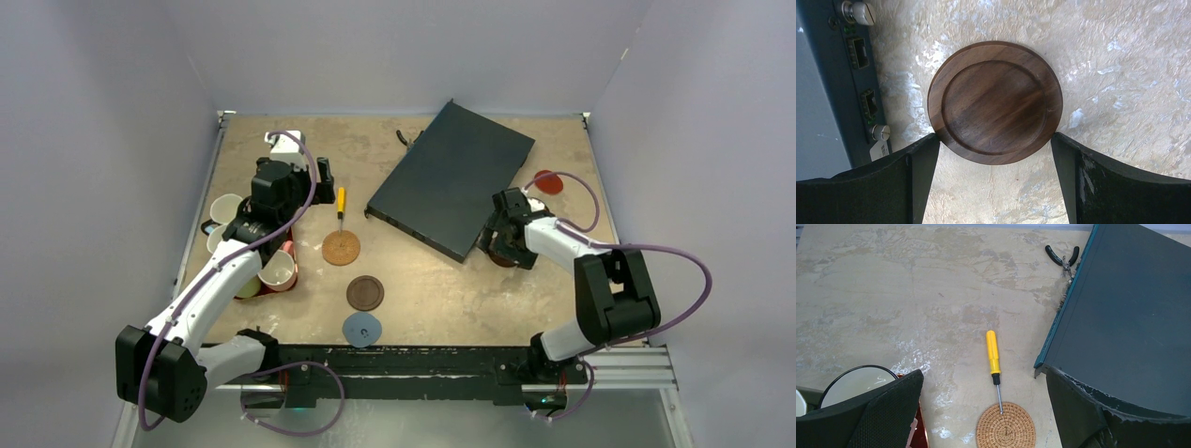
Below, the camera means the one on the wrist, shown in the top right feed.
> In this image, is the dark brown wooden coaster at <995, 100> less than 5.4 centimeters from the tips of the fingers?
Yes
